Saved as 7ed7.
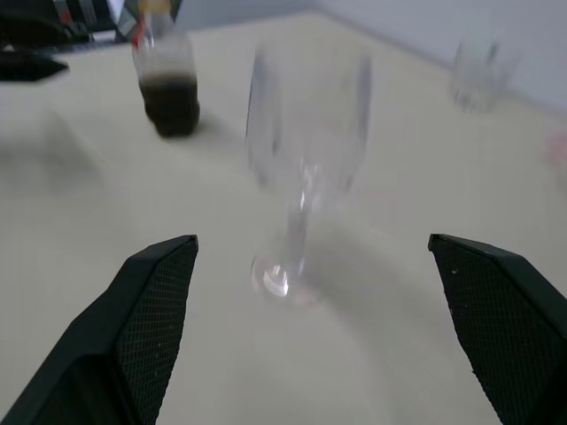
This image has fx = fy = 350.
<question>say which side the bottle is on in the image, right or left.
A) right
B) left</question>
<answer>B) left</answer>
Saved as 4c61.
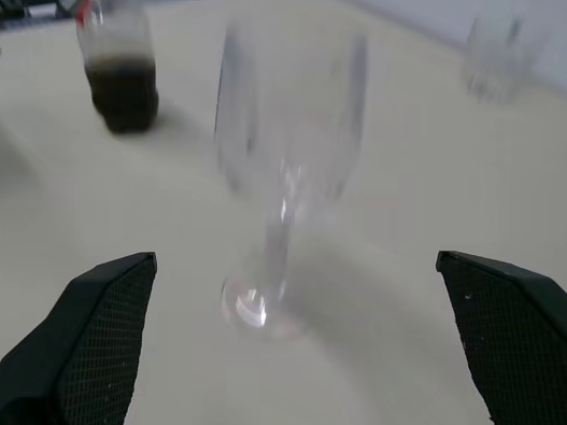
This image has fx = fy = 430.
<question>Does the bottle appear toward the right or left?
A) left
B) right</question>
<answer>A) left</answer>
